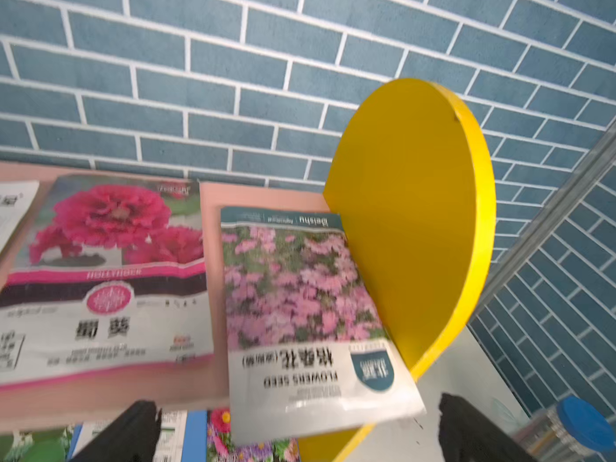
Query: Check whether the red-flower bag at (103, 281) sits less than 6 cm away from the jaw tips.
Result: Nope.
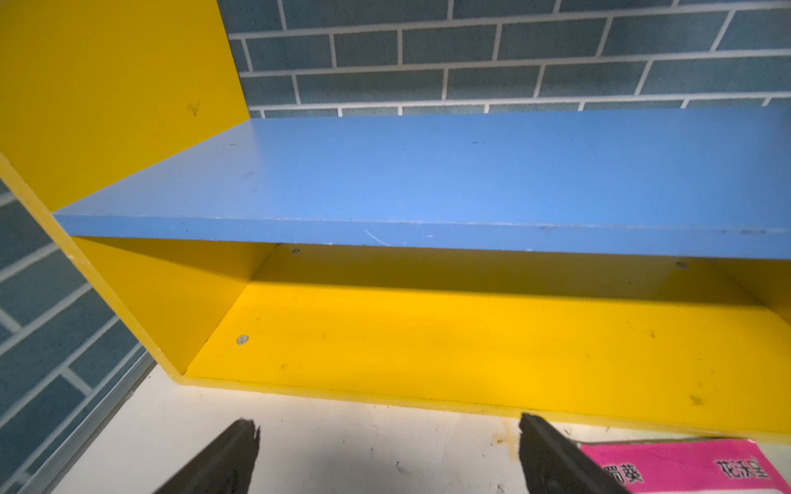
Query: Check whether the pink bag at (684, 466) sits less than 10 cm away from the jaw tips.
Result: Nope.
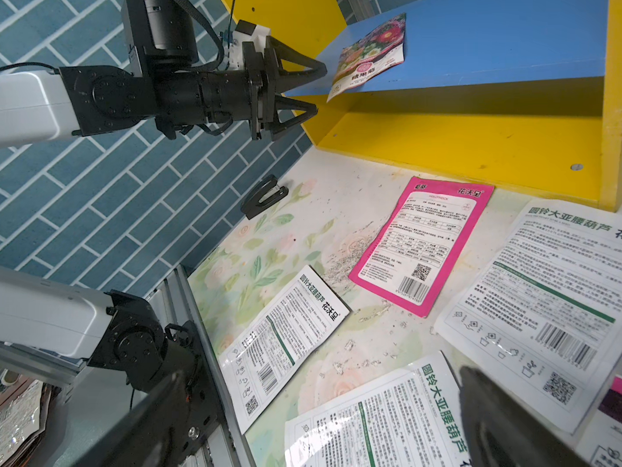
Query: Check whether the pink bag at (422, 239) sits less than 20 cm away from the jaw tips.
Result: Nope.
